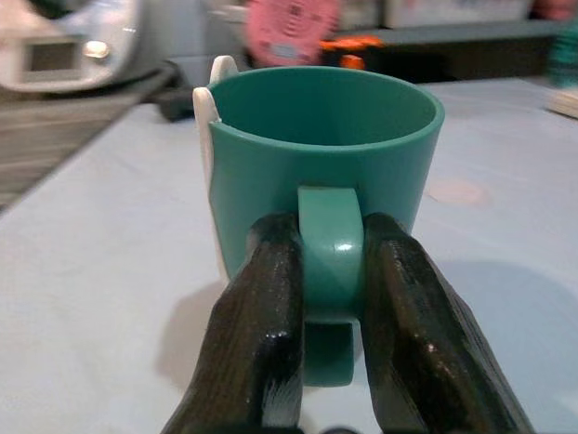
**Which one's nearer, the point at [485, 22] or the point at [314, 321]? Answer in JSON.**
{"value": "point at [314, 321]"}

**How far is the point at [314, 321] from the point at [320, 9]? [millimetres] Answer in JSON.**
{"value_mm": 548}

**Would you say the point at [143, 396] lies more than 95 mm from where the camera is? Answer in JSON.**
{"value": true}

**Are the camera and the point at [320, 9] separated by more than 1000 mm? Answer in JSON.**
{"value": false}

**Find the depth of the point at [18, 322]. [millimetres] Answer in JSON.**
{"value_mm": 204}

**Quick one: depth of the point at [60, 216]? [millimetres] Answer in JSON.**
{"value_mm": 307}

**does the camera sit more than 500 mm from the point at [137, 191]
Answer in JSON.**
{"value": false}

